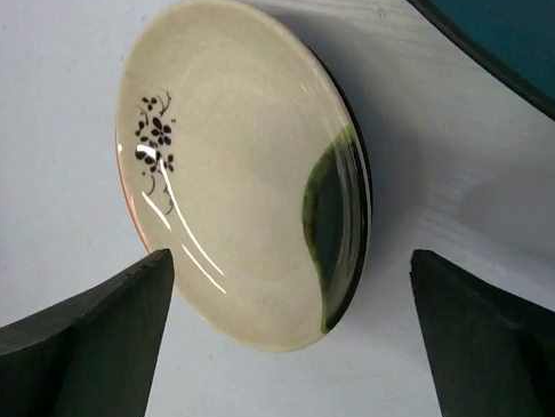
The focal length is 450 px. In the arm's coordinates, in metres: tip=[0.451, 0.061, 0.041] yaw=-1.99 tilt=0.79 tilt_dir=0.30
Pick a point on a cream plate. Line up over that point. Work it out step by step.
Cream plate: pixel (242, 163)
Spot straight below the gripper: (333, 232)
Error right in the picture ≈ -0.062 m
Error up in the picture ≈ 0.015 m
Picture right, in the arm's axes = (cos(yaw), sin(yaw)) = (cos(-1.99), sin(-1.99)) = (-0.407, -0.913)
Picture up, in the arm's axes = (-sin(yaw), cos(yaw)) = (0.913, -0.407)
Move = error right · picture right + error up · picture up = -0.062 · (-0.407, -0.913) + 0.015 · (0.913, -0.407) = (0.039, 0.051) m
New position = tip + move = (0.451, 0.061) + (0.039, 0.051) = (0.490, 0.112) m
Distance to move = √(0.039² + 0.051²) = 0.064 m
Already lined up (within 0.02 m)? 0.064 ≥ 0.02, so no
